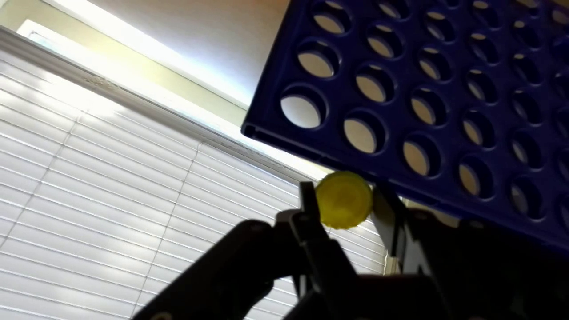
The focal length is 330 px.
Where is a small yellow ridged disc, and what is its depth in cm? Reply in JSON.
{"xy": [342, 189], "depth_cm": 15.4}
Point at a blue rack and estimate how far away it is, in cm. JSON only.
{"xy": [461, 46], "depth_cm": 20.1}
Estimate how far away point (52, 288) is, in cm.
46.4
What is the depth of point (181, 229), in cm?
56.7
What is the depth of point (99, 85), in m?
0.551
